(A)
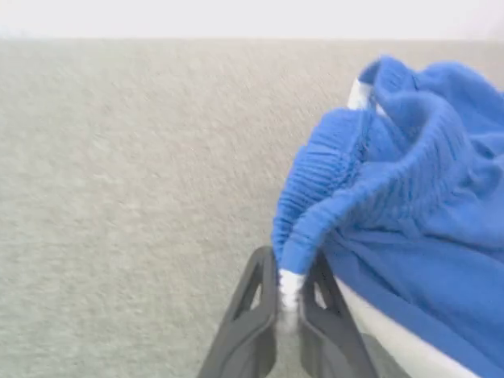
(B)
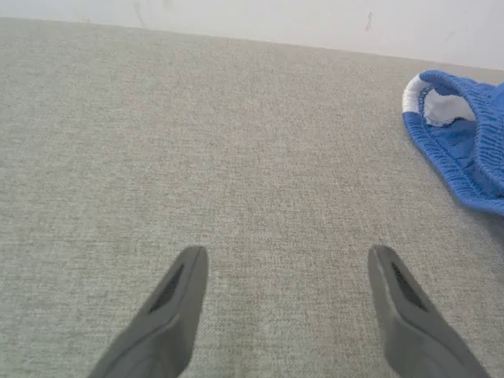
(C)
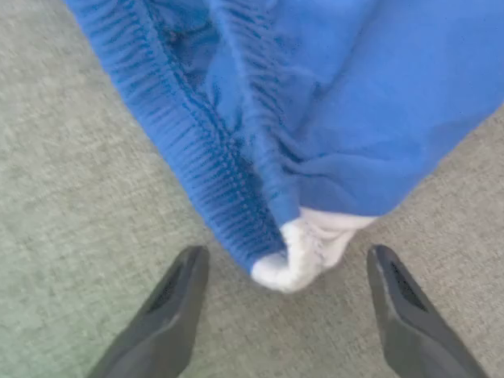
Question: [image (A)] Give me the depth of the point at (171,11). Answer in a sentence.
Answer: The distance between the lens and the point at (171,11) is 44.3 cm.

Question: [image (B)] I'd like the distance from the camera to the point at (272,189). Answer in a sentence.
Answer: By my estimate, the point at (272,189) is 19.3 cm from the camera.

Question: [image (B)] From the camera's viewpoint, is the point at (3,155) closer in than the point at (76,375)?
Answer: No

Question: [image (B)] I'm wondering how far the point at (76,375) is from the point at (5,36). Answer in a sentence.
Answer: From the point at (5,36) to the point at (76,375) it is 29.2 cm.

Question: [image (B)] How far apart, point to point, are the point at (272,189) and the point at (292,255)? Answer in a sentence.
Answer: The point at (272,189) and the point at (292,255) sit about 4.1 cm from each other.

